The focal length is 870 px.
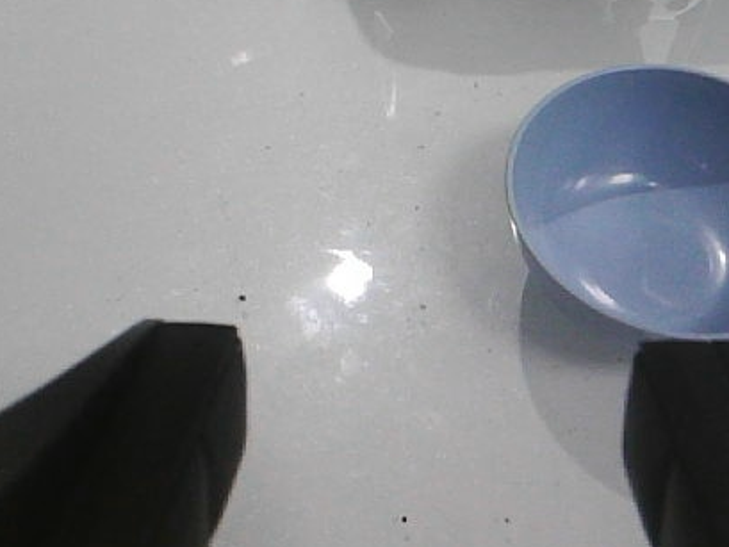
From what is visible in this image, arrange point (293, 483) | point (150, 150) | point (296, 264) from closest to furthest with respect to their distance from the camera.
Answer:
point (293, 483) → point (296, 264) → point (150, 150)

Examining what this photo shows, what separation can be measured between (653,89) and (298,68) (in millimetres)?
184

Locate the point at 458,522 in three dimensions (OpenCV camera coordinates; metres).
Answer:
(0.035, 0.091, 0.331)

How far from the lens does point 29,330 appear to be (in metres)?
0.384

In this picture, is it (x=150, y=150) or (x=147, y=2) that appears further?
(x=147, y=2)

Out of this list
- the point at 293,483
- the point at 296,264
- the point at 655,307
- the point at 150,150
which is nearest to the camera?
the point at 293,483

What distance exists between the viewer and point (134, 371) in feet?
0.344

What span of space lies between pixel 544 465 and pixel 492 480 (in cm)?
2.1

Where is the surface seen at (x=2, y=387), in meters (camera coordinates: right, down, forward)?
(-0.142, 0.044, 0.371)

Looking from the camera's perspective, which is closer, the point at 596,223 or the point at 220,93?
the point at 596,223

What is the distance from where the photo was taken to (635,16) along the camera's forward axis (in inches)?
18.37

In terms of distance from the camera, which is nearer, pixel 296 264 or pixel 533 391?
pixel 533 391

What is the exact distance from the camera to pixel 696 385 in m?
0.098

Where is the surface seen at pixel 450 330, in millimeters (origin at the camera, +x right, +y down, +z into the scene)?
(36, 24, 372)

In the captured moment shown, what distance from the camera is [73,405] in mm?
93

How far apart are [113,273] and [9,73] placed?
14.3 centimetres

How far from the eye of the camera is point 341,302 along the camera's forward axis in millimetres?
382

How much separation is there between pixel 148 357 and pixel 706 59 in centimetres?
41.7

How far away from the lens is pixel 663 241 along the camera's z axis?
385mm

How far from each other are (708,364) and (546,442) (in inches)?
9.85

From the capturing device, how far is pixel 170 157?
42.9cm

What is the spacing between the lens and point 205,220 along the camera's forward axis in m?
0.409

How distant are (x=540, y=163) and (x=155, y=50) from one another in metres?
0.220
